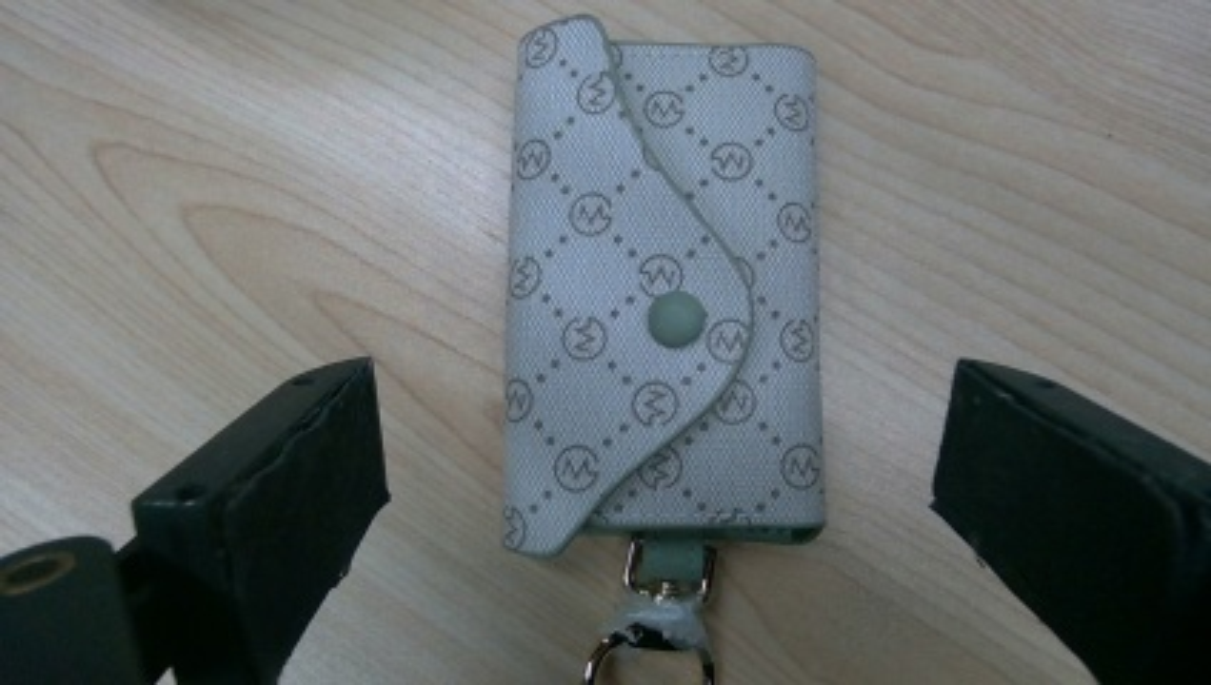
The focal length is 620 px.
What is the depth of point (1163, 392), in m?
0.136
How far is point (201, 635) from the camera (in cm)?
5.8
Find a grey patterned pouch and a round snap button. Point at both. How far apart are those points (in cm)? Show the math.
Grey patterned pouch: at (661, 361), depth ≈ 11.5 cm
Round snap button: at (675, 312), depth ≈ 11.5 cm
Offset in the image plane ≈ 0.9 cm
Depth offset = 11.5 - 11.5 = 0.0 cm
Straight-line distance = √(offset in the image plane² + depth offset²) = √(0.9² + 0.0²) = 0.9 cm
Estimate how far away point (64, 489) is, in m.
0.140
